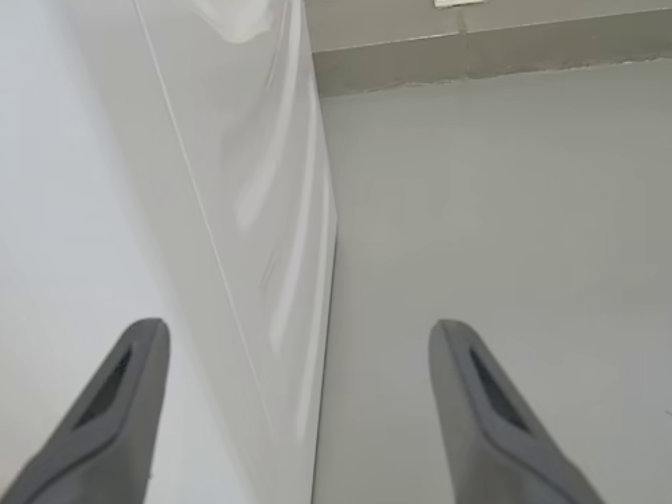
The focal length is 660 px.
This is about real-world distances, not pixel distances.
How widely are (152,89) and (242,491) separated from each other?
0.686ft

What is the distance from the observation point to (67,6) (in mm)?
180

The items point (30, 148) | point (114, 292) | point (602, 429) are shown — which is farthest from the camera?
point (602, 429)

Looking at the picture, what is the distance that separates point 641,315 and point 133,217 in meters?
0.497

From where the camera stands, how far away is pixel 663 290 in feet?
1.988

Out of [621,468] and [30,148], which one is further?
[621,468]

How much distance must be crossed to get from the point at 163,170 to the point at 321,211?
37.3 centimetres

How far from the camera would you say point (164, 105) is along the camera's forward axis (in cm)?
24.2

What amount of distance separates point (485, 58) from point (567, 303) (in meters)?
0.449

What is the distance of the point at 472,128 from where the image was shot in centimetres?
84.7

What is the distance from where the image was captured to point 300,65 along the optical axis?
54.3 cm

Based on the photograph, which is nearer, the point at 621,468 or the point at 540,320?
the point at 621,468

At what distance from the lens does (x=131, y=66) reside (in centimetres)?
21.5

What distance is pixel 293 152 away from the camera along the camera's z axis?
1.589 ft

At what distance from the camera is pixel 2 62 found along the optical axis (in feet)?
0.603

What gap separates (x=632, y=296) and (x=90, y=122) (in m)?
0.535

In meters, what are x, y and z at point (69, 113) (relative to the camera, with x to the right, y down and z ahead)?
(-0.082, -0.043, 0.194)

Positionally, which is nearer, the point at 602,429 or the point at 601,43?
the point at 602,429

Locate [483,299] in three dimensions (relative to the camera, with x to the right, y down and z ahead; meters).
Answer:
(0.134, 0.043, 0.629)

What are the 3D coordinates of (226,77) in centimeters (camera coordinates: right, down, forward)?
(-5.5, -8.7, 32.0)

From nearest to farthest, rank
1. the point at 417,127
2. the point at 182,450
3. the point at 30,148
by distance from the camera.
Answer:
the point at 30,148
the point at 182,450
the point at 417,127

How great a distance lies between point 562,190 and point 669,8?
34.3 cm

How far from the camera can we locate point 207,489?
1.096 feet
